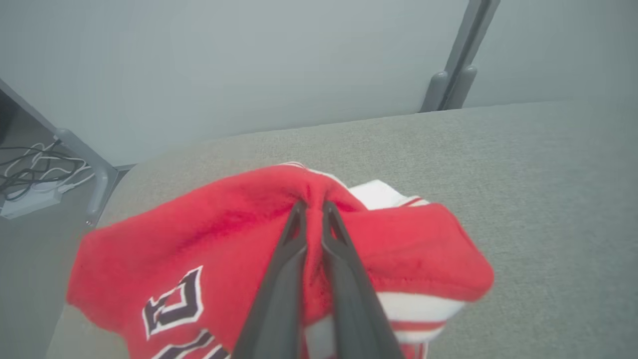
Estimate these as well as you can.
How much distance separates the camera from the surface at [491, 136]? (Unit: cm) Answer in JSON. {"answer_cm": 29.3}
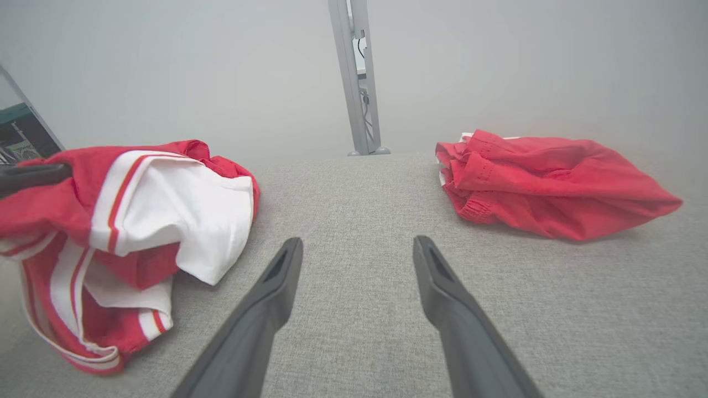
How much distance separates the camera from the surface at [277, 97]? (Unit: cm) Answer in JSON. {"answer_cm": 66.7}
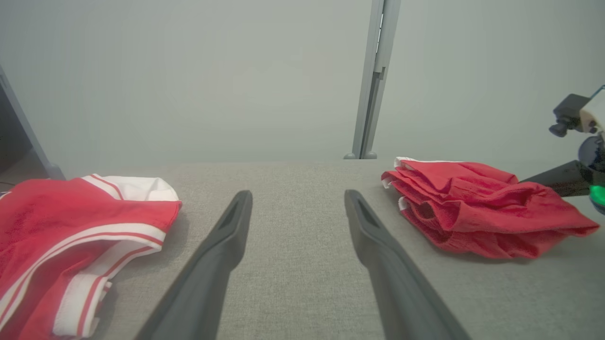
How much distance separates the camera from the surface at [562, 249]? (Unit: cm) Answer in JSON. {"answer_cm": 23.5}
